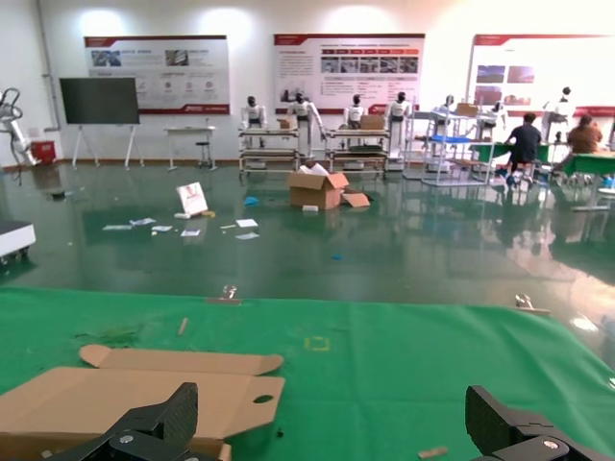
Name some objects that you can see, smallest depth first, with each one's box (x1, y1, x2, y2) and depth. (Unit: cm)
1. open brown cardboard box: [0, 345, 284, 461]; 41.7 cm
2. green table: [0, 288, 615, 461]; 52.6 cm
3. white paper sheet: [236, 219, 258, 228]; 410.4 cm
4. flattened cardboard box: [287, 172, 349, 209]; 420.6 cm
5. green table: [473, 143, 550, 163]; 571.2 cm
6. white humanoid robot: [541, 86, 576, 142]; 594.7 cm
7. red box: [31, 141, 56, 164]; 642.8 cm
8. white humanoid robot: [343, 94, 368, 148]; 673.6 cm
9. white humanoid robot: [385, 91, 411, 158]; 679.0 cm
10. white humanoid robot: [287, 92, 325, 157]; 686.7 cm
11. white humanoid robot: [241, 96, 268, 149]; 696.4 cm
12. black stool: [195, 141, 216, 170]; 720.0 cm

